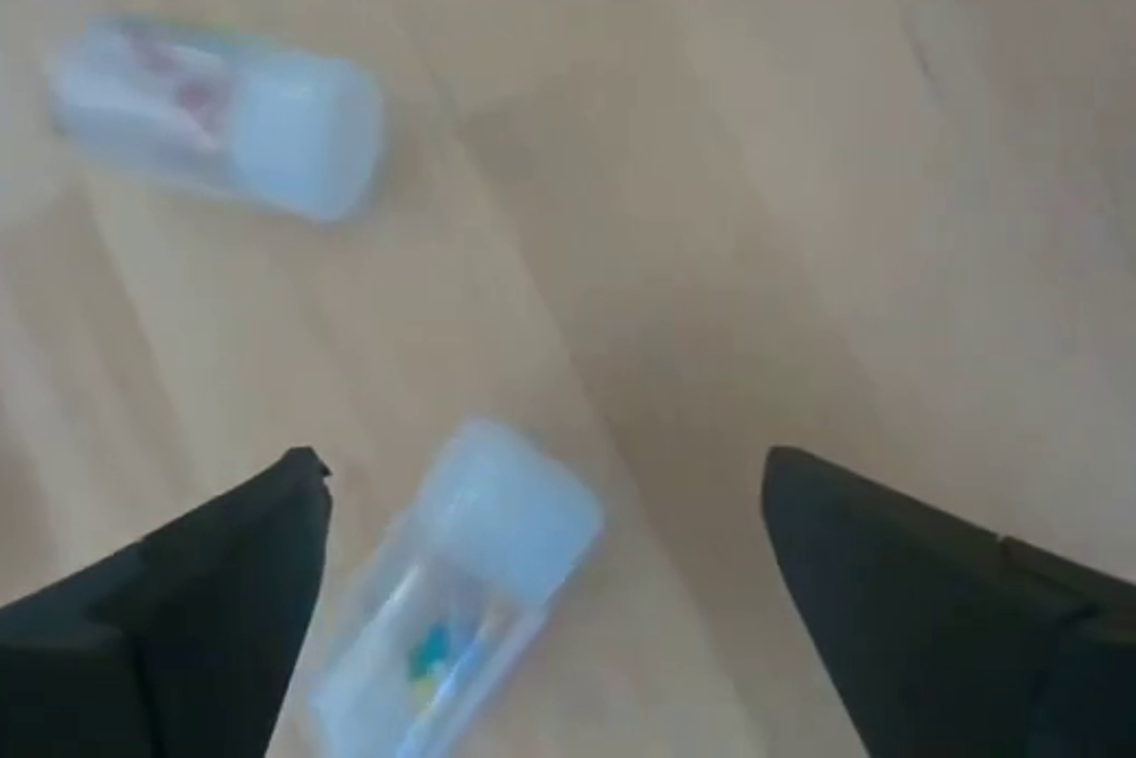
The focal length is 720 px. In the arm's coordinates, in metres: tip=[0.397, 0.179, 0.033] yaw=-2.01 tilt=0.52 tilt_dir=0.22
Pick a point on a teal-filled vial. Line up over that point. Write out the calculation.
Teal-filled vial: at (454, 588)
Where the gripper would land: (590, 474)
Gap right in the image ~ -0.022 m
Gap up in the image ~ -0.019 m
Image right, in the arm's axes = (cos(yaw), sin(yaw)) = (cos(-2.01), sin(-2.01)) = (-0.425, -0.905)
Image up, in the arm's axes = (-sin(yaw), cos(yaw)) = (0.905, -0.425)
Move = gap right * image right + gap up * image up = -0.022 * (-0.425, -0.905) + (-0.019) * (0.905, -0.425) = (-0.008, 0.028) m
Target = tip + move = (0.397, 0.179) + (-0.008, 0.028) = (0.389, 0.207) m
Distance to move = sqrt((-0.008)**2 + 0.028**2) = 0.029 m
Lined up before moving (within 0.02 m)? 0.029 >= 0.02, so no
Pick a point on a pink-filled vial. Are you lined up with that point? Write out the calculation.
Pink-filled vial: at (215, 112)
Where the gripper would land: (590, 474)
Gap right in the image ~ -0.069 m
Gap up in the image ~ 0.067 m
Image right, in the arm's axes = (cos(yaw), sin(yaw)) = (cos(-2.01), sin(-2.01)) = (-0.425, -0.905)
Image up, in the arm's axes = (-sin(yaw), cos(yaw)) = (0.905, -0.425)
Move = gap right * image right + gap up * image up = -0.069 * (-0.425, -0.905) + 0.067 * (0.905, -0.425) = (0.090, 0.034) m
Target = tip + move = (0.397, 0.179) + (0.090, 0.034) = (0.487, 0.213) m
Distance to move = sqrt(0.090**2 + 0.034**2) = 0.096 m
Lined up (within 0.02 m)? 0.096 >= 0.02, so no
